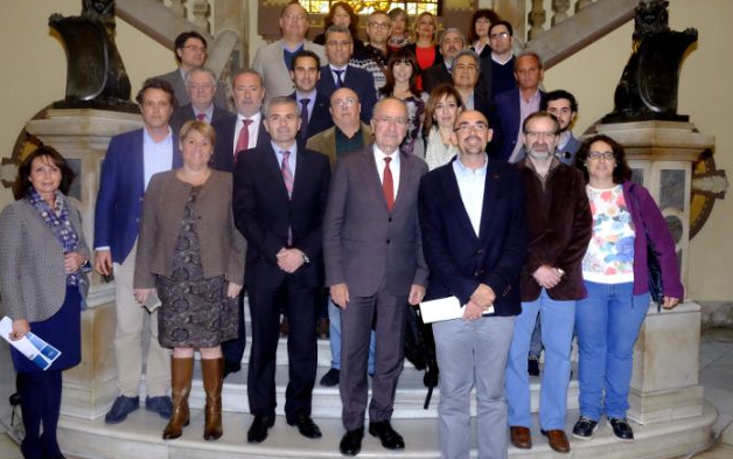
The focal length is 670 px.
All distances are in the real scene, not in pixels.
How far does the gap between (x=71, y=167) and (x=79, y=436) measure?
1.47m

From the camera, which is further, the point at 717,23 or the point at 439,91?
the point at 717,23

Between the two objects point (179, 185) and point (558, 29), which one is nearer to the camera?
point (179, 185)

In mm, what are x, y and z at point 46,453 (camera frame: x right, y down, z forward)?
(-1636, 1145, 3394)

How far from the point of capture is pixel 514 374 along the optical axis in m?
3.35

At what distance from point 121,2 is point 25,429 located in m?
3.96

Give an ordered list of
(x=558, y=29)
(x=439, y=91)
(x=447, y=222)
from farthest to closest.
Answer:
(x=558, y=29)
(x=439, y=91)
(x=447, y=222)

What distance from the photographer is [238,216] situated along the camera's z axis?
326 centimetres

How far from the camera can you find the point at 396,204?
10.5 ft

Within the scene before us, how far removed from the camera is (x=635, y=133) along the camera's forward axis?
151 inches

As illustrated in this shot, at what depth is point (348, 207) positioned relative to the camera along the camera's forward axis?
322 centimetres

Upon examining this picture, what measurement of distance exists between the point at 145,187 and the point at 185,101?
0.96 m

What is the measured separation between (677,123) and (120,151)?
3.09 metres

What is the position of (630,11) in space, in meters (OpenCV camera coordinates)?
(2.33, -1.92, 5.96)

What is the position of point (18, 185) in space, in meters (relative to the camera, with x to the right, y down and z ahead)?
(-1.69, -0.22, 3.25)

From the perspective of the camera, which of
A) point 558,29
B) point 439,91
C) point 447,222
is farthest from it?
point 558,29

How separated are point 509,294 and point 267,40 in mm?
5394

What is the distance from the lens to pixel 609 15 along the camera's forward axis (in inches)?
237

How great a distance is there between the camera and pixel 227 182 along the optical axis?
11.1 feet

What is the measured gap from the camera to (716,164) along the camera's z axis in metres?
6.53

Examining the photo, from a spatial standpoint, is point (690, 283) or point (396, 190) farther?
point (690, 283)

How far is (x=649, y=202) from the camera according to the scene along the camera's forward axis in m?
3.49

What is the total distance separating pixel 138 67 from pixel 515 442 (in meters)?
4.79
